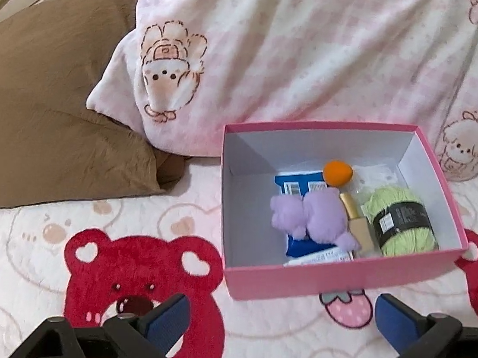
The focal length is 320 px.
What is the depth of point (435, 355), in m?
0.072
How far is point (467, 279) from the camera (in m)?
0.426
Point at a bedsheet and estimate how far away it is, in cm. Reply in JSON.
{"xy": [61, 237], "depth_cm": 42.2}
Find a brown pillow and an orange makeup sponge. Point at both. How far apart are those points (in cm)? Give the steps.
Brown pillow: pixel (17, 108), depth ≈ 36.2 cm
Orange makeup sponge: pixel (338, 172), depth ≈ 45.5 cm
Difference in the image plane ≈ 51.5 cm
Depth difference = 45.5 - 36.2 = 9.3 cm
Straight-line distance = sqrt(difference in the image plane^2 + depth difference^2) = sqrt(51.5^2 + 9.3^2) = 52.3 cm
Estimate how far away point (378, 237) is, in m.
0.429
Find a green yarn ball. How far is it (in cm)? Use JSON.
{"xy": [404, 224], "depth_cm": 39.5}
